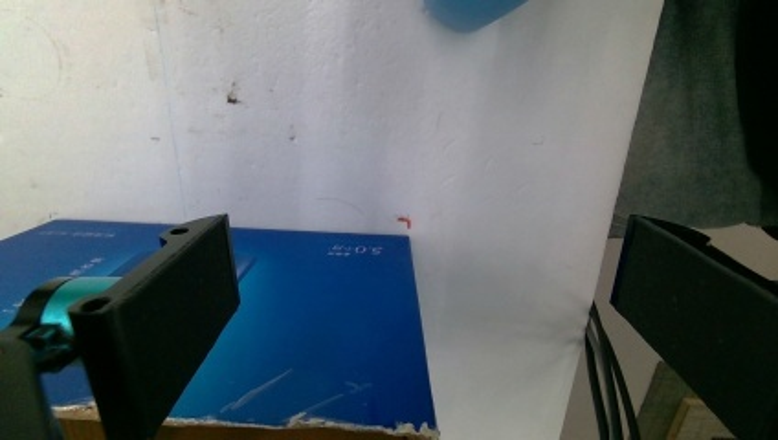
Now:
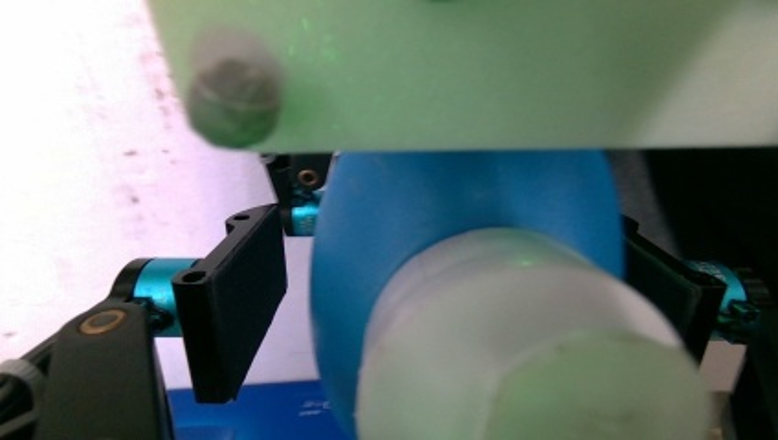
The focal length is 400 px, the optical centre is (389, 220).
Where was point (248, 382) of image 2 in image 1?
[267, 226]
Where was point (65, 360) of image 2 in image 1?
on the gripper
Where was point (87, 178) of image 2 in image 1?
out of view
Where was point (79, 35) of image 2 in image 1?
out of view
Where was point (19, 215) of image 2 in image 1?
out of view
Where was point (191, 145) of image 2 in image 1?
out of view
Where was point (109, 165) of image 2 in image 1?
out of view
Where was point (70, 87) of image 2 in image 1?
out of view
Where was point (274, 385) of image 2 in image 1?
[296, 232]
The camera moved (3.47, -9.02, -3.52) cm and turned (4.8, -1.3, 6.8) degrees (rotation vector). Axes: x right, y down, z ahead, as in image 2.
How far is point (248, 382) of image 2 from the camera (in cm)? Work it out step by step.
In image 1: (267, 226)
Lens distortion: small
Without the rotation = (267, 226) rotated by (-4.8, 1.3, -6.8) degrees = (280, 273)
Parallax in y = 273 − 382 = -109 px
Pixels from centre = 273 − 220 = 53 px
Depth = (focal length × move down − pixels from centre × move ahead) ÷ parallax = (400 × (-9.02) − 53 × (-3.52)) ÷ (-109) = (-3608 − (-186.56)) ÷ (-109) = -3421.44 ÷ (-109) = 31.4 cm
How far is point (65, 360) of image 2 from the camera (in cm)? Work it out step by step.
In image 1: it moves with the camera, so can't triangulate
Estimated depth ≈ 5.9 cm
